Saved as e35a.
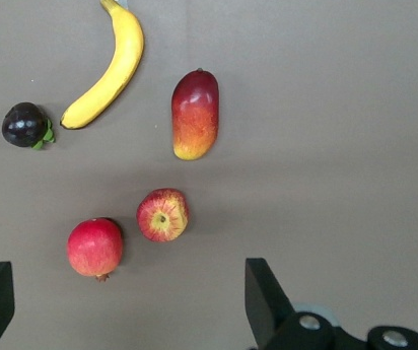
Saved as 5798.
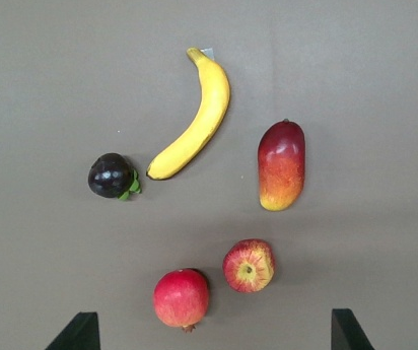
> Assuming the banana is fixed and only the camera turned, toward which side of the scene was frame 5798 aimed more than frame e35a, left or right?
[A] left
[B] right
A
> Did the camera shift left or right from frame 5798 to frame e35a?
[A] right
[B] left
A
